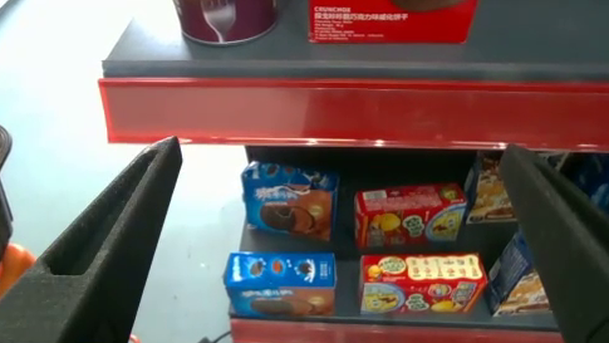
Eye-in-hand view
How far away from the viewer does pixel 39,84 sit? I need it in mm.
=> Pixel 39,84 appears at a camera distance of 2004mm.
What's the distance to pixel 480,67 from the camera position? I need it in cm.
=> The depth of pixel 480,67 is 23.4cm.
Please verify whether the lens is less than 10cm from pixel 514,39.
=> No
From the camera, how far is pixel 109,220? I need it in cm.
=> In this image, the depth of pixel 109,220 is roughly 9.3cm.
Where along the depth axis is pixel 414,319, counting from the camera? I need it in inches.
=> Looking through the camera, pixel 414,319 is about 20.9in away.
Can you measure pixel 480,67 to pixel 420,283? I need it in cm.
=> The vector from pixel 480,67 to pixel 420,283 has a length of 32.5cm.
